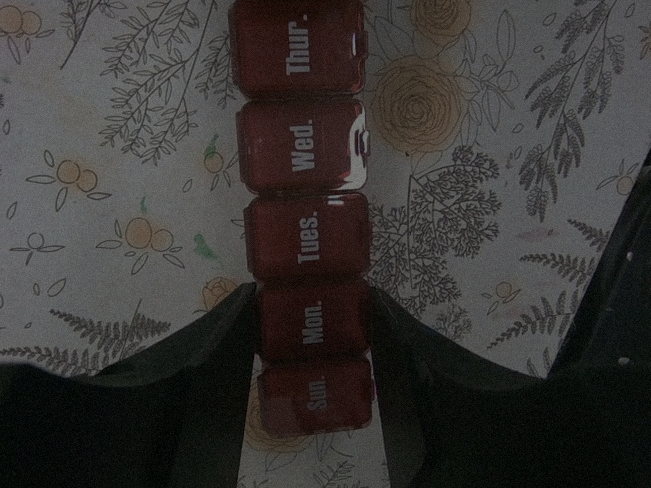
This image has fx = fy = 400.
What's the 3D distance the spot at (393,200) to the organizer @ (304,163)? 2.4 inches
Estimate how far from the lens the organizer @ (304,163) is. 4.8 inches
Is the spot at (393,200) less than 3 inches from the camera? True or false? false
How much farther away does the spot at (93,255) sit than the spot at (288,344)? 1.3 inches
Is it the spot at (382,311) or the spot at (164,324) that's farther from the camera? the spot at (164,324)
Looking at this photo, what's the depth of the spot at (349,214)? 5.0 inches
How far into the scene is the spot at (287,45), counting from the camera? 4.6 inches
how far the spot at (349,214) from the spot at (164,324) 3.8 inches
